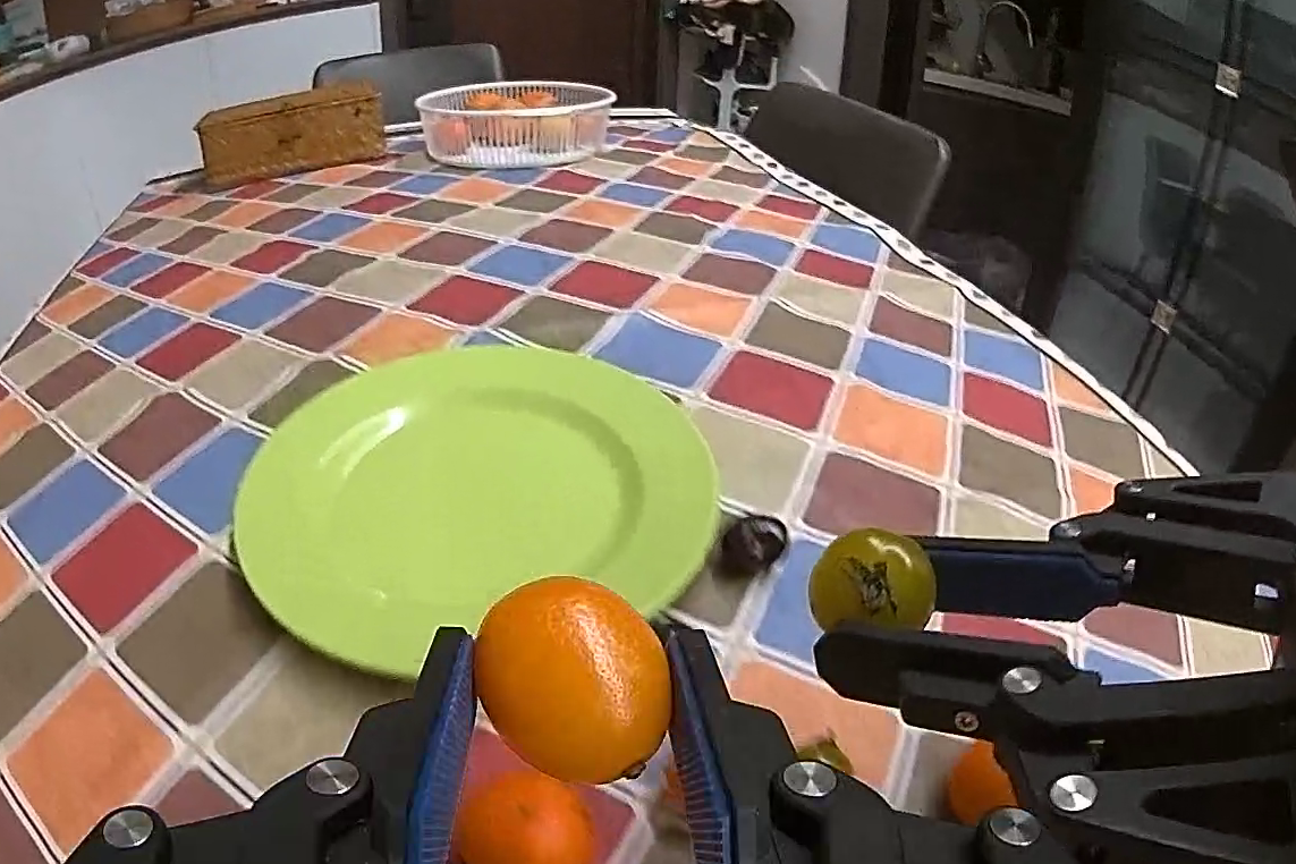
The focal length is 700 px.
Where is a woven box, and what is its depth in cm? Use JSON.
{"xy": [315, 127], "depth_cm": 77.6}
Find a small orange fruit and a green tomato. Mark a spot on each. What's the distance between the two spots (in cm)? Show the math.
Small orange fruit: at (574, 680), depth ~ 10.7 cm
Green tomato: at (875, 578), depth ~ 13.6 cm
Offset in the image plane ~ 6.5 cm
Depth offset = 13.6 - 10.7 = 2.9 cm
Straight-line distance = sqrt(offset in the image plane**2 + depth offset**2) = sqrt(6.5**2 + 2.9**2) = 7.1 cm
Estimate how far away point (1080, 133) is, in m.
1.004
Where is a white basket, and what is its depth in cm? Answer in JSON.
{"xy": [555, 133], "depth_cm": 77.8}
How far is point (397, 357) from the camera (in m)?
0.420
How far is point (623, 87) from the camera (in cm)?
220.0
